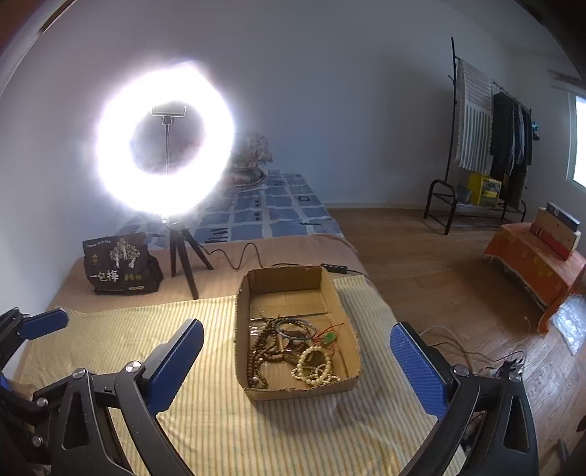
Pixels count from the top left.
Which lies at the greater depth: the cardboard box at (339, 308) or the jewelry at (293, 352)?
The cardboard box.
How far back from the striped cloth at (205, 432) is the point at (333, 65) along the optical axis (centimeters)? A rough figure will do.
Approx. 99 cm.
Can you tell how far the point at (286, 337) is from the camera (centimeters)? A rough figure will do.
Approx. 35 cm.
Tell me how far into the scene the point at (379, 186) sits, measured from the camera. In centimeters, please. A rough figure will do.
Approx. 179 cm.
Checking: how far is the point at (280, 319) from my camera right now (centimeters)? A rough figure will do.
Approx. 42 cm.
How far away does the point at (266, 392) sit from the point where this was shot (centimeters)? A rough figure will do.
Approx. 25 cm.
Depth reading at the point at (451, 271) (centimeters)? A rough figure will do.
Approx. 110 cm.
